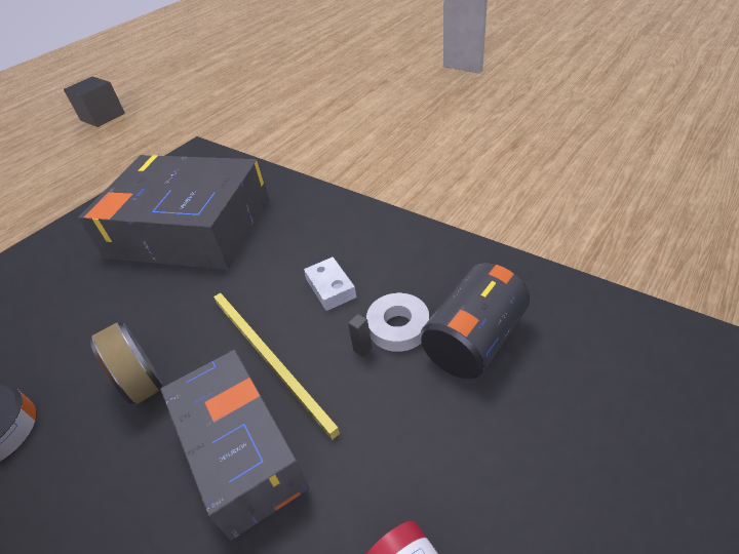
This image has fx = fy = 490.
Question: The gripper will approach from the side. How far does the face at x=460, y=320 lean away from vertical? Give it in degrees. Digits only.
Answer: 87

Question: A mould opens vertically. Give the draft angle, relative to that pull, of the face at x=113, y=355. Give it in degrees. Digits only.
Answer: 62

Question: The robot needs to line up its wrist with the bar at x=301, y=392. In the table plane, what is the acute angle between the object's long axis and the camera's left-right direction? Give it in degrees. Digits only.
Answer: 50

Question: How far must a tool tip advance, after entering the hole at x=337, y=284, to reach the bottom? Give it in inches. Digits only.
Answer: 0.3

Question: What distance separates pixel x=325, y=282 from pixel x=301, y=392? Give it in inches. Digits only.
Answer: 6.0

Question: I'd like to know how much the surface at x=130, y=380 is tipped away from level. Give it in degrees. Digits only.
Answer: 69

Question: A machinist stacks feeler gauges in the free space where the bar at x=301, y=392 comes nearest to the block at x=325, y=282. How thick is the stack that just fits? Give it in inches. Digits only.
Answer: 3.3

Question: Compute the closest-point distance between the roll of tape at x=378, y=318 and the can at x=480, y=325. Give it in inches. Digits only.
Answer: 0.5

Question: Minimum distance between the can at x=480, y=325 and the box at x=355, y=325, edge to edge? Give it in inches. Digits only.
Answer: 2.2

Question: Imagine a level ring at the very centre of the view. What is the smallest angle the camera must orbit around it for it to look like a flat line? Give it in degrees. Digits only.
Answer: 45

